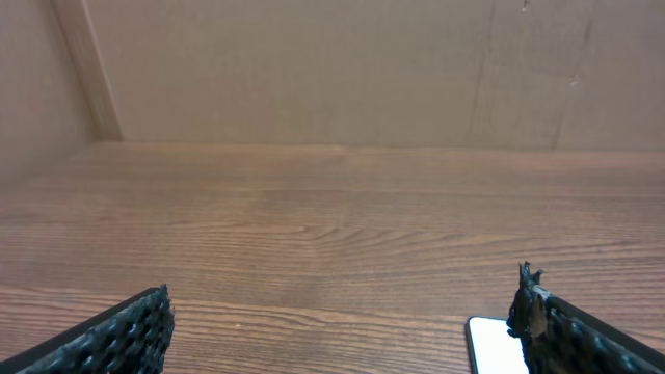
Estimate how far the point at (129, 334) lies from the point at (114, 36) in the physical scene. Report lengths in m.
Answer:
0.67 meters.
Quick one: depth of the point at (129, 334) (m)?
Answer:
0.08 meters.
I want to know how far the point at (43, 226) is from the camera. Report lengths in m.
Answer:
0.42 meters.
Please verify whether the lens is less than 0.7 meters from the point at (391, 274). (yes/no)
Answer:
Yes.
What depth would a depth sensor at the camera report for the point at (536, 338) (m)?
Answer:
0.08 meters.
From this vantage point, how far off is the point at (472, 152) (m)?
Answer:
0.58 meters.
